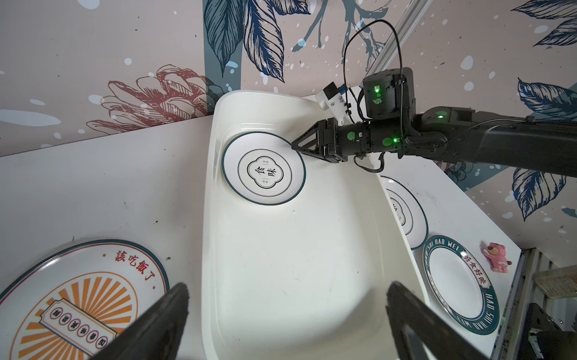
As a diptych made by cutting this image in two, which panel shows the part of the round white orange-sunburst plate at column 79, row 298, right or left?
Left
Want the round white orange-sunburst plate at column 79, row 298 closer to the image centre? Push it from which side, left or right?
Left
